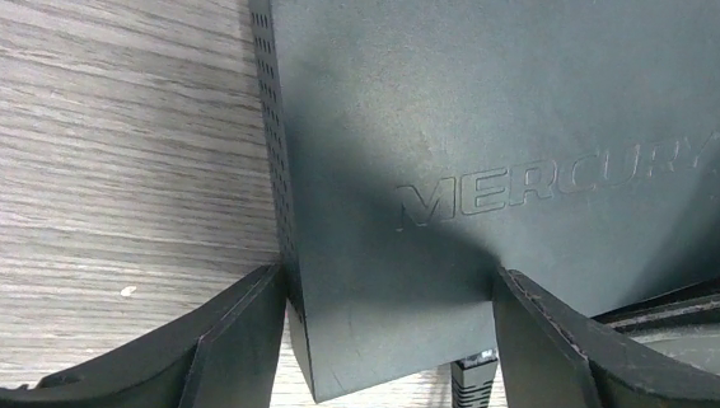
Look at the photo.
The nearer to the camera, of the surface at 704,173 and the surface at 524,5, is the surface at 524,5.
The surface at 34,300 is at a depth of 5.3 inches.
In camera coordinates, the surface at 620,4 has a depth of 5.1 inches.
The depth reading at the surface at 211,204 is 5.5 inches.
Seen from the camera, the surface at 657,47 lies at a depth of 5.5 inches.
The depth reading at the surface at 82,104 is 4.9 inches.
